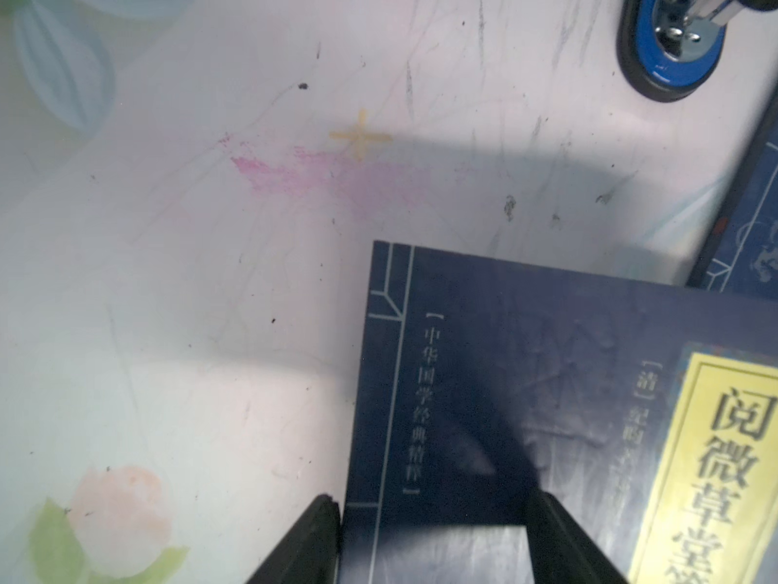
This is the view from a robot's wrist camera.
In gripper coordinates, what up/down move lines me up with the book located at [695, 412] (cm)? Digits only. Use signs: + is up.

2.3

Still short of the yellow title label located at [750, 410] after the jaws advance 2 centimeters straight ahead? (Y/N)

N

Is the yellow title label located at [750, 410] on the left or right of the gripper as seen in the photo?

right

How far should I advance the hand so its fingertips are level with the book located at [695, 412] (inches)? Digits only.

0.3

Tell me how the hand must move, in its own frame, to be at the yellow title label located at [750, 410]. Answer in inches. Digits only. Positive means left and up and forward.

(-3.5, 0.9, 0.3)

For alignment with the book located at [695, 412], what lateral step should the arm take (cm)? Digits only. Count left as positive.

-7.4

